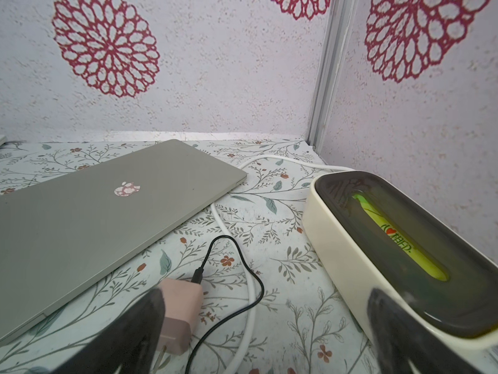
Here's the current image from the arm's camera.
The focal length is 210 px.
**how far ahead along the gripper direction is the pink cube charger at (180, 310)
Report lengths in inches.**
Approx. 1.9 inches

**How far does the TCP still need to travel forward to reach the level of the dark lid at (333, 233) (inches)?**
Approx. 4.4 inches

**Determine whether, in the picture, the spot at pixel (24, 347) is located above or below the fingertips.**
Below

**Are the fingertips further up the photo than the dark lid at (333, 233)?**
No

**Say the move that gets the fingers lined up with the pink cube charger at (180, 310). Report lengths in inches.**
2.9 inches left and 3.1 inches down

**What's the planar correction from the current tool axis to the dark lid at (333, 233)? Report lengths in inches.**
2.7 inches right and 2.1 inches down

